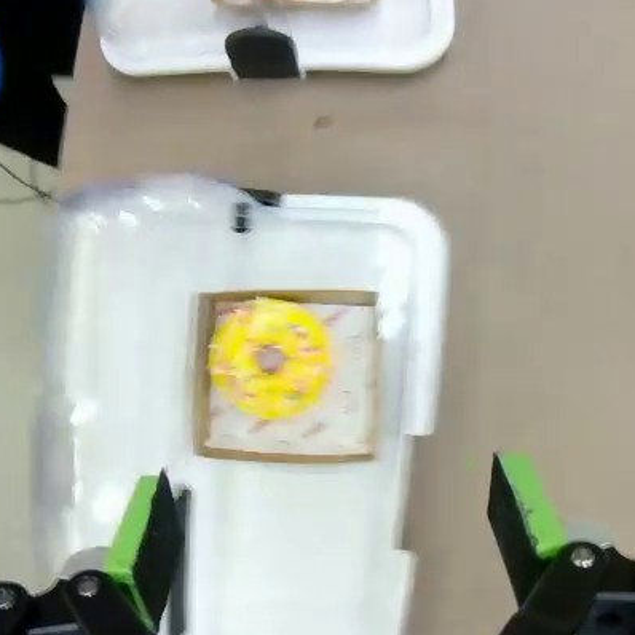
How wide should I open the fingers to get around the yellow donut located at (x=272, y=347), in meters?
0.093
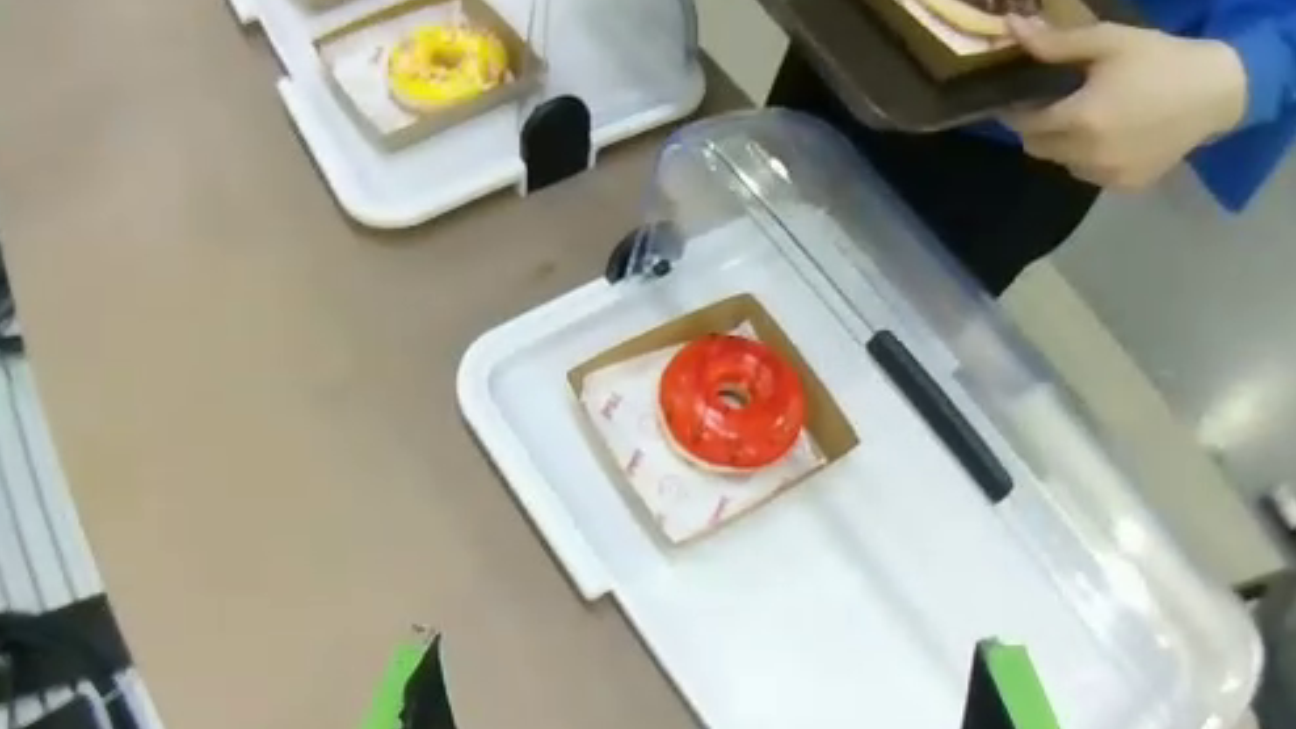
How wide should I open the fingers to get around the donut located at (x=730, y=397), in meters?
0.090
